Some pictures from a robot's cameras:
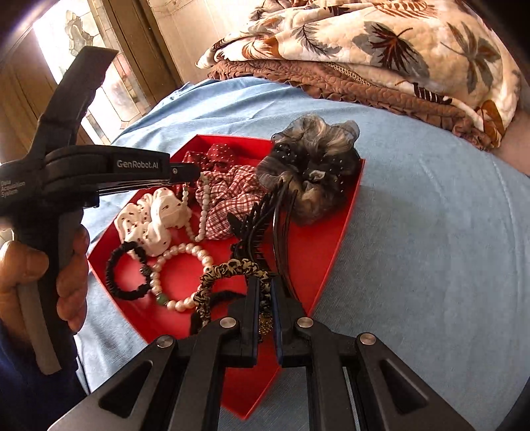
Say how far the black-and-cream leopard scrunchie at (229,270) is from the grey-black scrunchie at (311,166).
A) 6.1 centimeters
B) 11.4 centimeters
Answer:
B) 11.4 centimeters
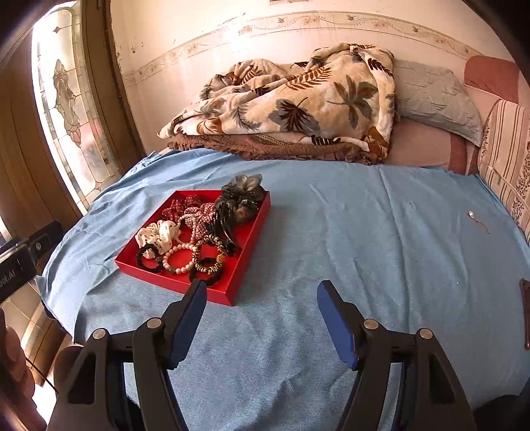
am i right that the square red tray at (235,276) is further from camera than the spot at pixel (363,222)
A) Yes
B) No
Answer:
B) No
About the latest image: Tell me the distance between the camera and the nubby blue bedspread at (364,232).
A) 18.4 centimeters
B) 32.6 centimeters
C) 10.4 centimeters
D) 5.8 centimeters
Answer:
B) 32.6 centimeters
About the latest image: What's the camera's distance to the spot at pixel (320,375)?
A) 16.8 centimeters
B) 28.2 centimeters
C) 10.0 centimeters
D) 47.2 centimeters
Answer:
A) 16.8 centimeters
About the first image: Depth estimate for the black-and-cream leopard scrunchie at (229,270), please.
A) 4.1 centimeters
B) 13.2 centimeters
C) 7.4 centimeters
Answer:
B) 13.2 centimeters
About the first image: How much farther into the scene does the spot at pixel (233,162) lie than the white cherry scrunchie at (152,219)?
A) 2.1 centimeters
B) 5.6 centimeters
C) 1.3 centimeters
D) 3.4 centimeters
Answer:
B) 5.6 centimeters
